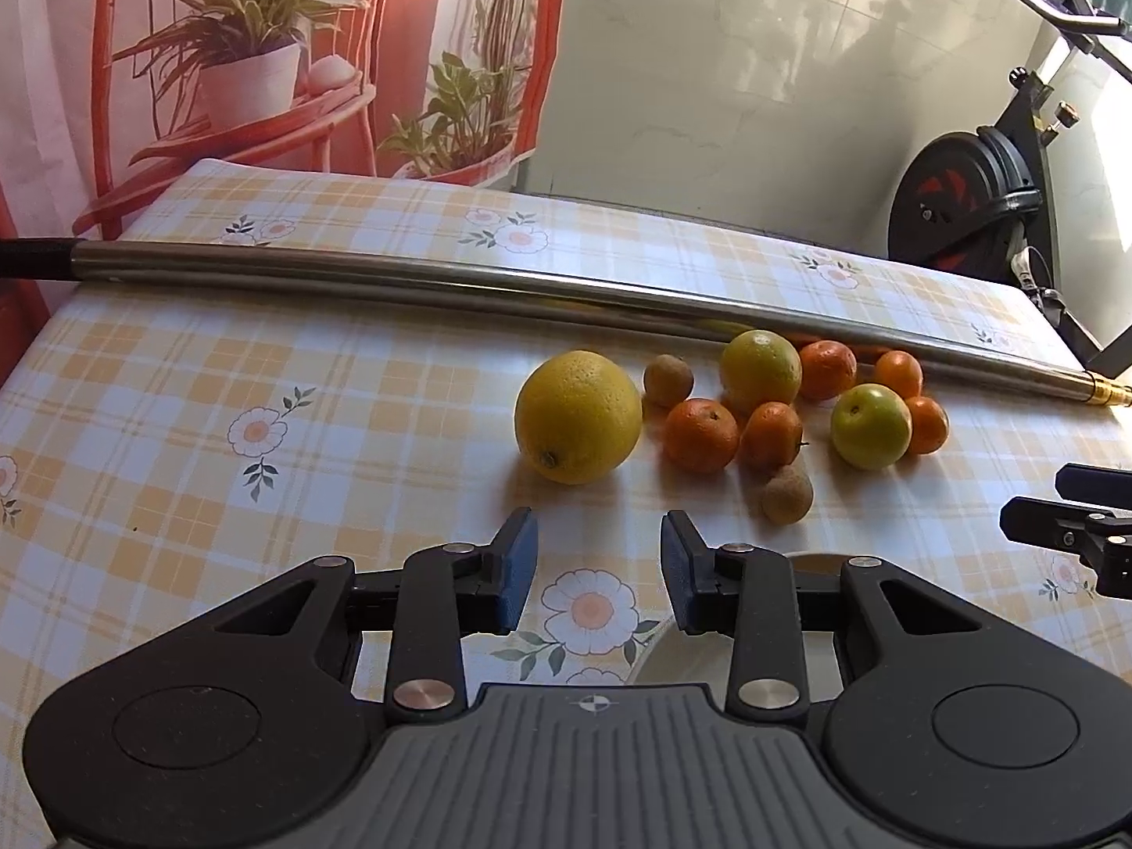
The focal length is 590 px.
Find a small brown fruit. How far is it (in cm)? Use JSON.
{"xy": [669, 379], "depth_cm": 30.3}
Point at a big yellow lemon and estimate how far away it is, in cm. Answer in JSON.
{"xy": [578, 407], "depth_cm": 23.7}
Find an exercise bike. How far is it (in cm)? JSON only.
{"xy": [973, 202], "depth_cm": 105.2}
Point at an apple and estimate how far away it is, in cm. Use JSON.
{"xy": [869, 414], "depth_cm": 29.0}
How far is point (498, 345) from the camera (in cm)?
32.6
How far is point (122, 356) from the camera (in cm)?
25.8
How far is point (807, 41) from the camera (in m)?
1.173
